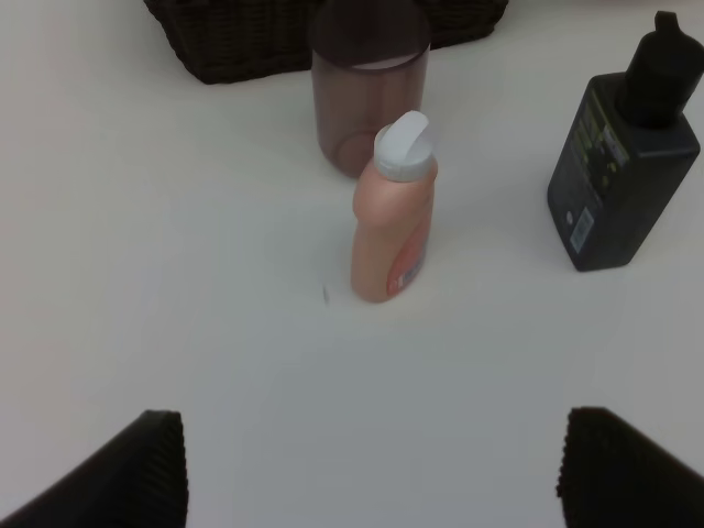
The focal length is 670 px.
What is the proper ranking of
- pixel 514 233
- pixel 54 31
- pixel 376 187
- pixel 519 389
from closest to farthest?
pixel 376 187, pixel 519 389, pixel 514 233, pixel 54 31

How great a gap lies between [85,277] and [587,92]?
0.301m

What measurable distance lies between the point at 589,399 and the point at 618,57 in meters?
0.297

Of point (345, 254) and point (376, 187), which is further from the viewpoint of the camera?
point (345, 254)

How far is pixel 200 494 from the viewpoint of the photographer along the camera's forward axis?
0.336 meters

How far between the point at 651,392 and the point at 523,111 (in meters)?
0.221

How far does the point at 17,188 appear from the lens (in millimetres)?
431

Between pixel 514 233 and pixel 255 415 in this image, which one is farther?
pixel 514 233

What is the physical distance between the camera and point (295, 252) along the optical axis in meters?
0.417

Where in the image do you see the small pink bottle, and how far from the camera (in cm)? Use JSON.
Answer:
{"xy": [392, 220], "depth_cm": 32.5}

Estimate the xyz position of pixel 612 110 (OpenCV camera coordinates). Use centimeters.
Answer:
(12.9, -7.5, 33.5)

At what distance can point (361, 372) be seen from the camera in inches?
14.81

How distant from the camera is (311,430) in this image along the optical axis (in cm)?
35.6

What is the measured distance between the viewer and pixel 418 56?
0.363 meters

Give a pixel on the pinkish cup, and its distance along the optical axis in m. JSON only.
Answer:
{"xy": [367, 88], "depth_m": 0.369}

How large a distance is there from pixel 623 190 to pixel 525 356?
0.108m

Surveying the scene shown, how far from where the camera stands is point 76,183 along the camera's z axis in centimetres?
43.6

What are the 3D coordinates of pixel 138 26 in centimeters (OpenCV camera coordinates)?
(-16.4, -18.0, 51.8)

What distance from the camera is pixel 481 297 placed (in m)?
0.407

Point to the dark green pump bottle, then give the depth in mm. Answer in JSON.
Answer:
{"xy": [626, 164], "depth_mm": 328}
